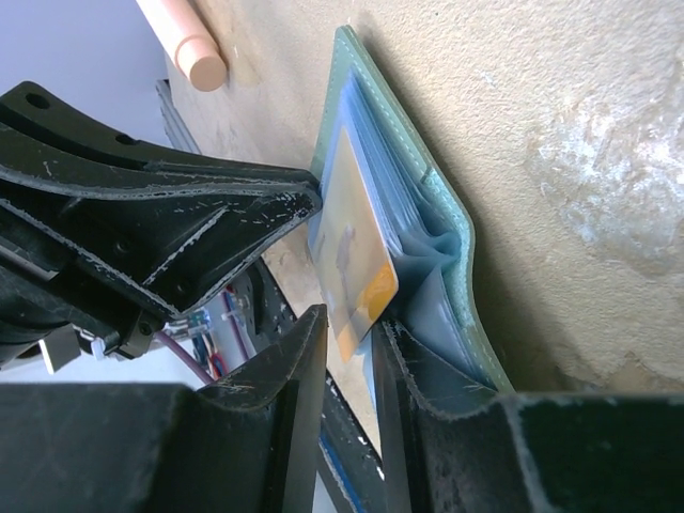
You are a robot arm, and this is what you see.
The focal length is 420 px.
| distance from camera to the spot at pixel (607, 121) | 8 centimeters. |
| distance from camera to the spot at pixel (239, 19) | 23 centimeters. |
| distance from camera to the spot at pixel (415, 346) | 10 centimeters. |
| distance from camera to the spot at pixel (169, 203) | 16 centimeters. |
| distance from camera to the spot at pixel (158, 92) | 56 centimeters. |
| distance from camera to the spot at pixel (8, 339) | 19 centimeters. |
